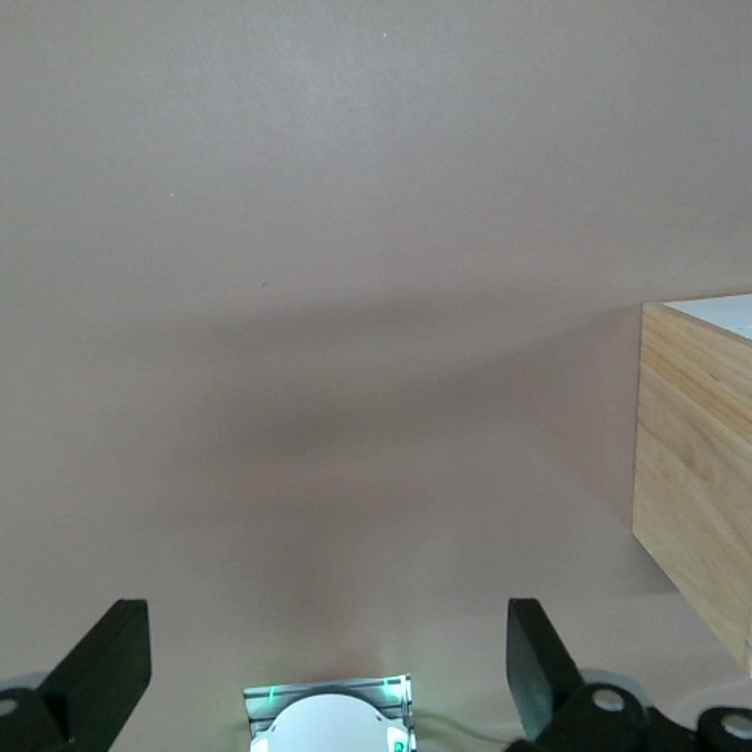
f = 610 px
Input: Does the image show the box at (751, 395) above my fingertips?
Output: Yes.
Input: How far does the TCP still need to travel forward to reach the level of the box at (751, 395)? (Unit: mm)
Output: Along where the gripper points, the separation between its tips and the box at (751, 395) is 273 mm.
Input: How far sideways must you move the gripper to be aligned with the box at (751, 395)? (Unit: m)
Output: Centering the tool tip on the box at (751, 395) calls for a sideways translation of 0.285 m right.
